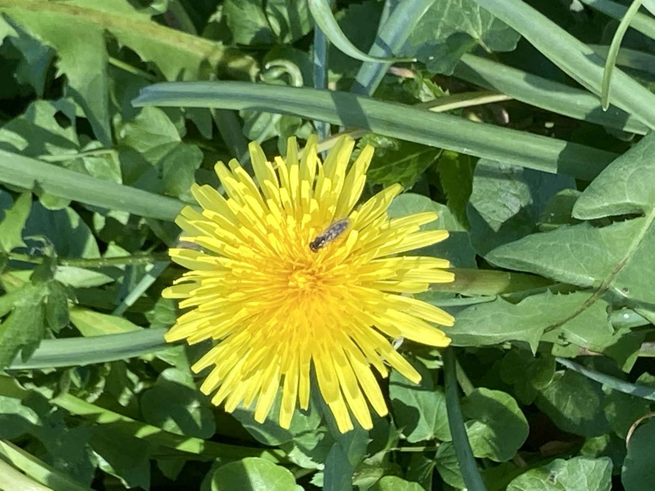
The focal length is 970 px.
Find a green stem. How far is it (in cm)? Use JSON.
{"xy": [490, 282], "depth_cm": 14.0}
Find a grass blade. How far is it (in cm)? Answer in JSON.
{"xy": [387, 124], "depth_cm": 14.4}
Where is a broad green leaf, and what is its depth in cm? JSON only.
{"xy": [523, 320], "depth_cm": 13.7}
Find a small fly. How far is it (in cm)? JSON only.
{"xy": [329, 234], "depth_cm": 13.4}
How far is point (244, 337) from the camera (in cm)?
13.7
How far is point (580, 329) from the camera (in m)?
0.142
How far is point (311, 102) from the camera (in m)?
0.144
